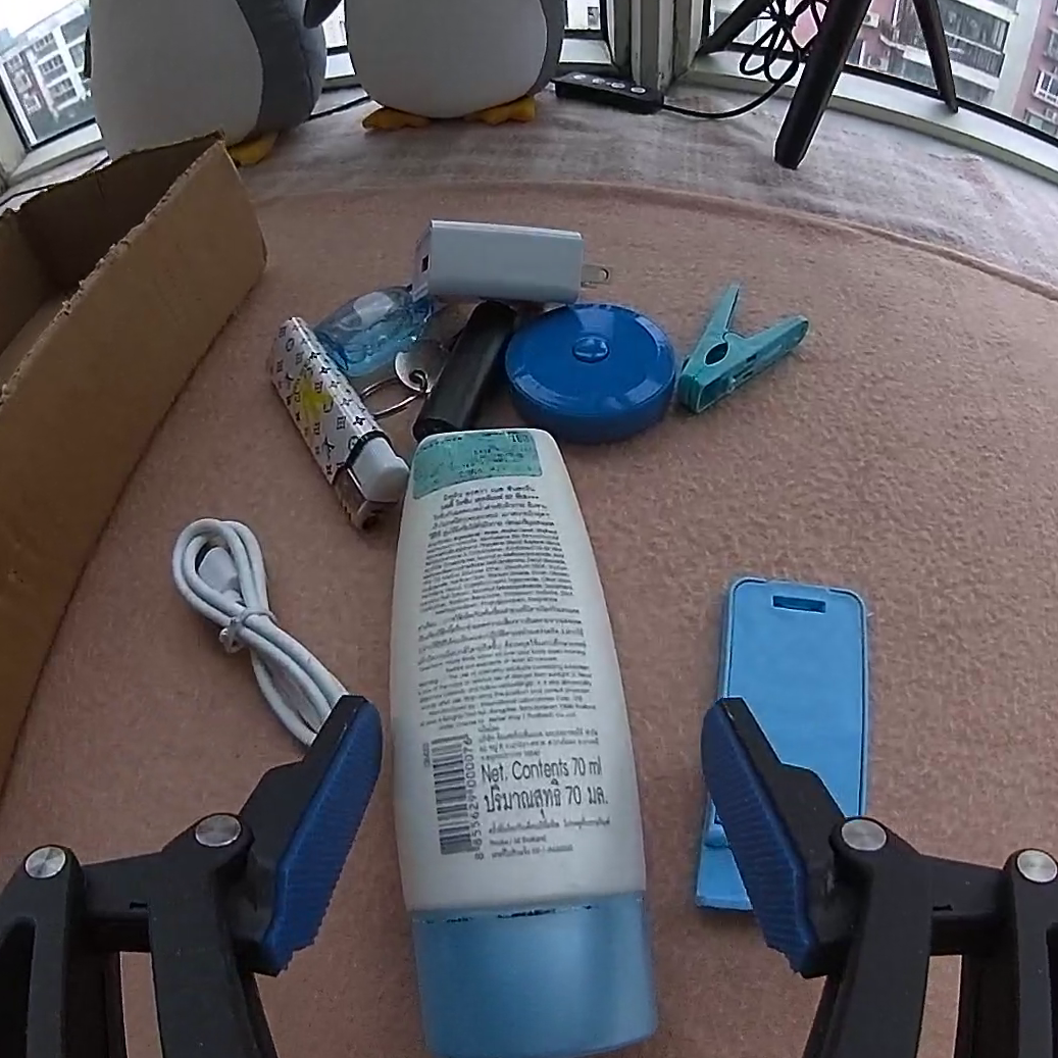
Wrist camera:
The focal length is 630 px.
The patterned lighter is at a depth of 16.0 cm.
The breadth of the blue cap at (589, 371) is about 4.9 cm.
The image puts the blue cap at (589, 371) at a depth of 17.4 cm.
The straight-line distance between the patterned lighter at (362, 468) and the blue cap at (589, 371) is 6.8 cm.
